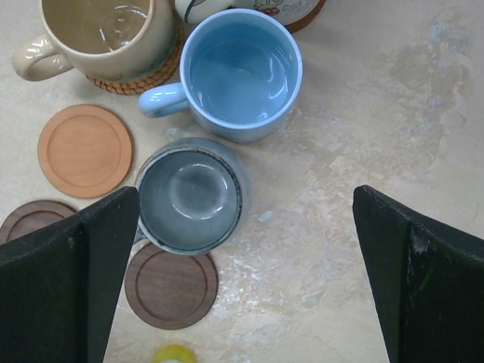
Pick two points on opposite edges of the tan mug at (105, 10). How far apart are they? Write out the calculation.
Physical span: about 9.5 cm
Opposite edges: (40, 10), (173, 12)
Span in the image = sqrt((173 - 40)^2 + (12 - 10)^2) = 133 px
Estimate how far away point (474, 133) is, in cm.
37.6
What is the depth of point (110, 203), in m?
0.121
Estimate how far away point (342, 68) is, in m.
0.368
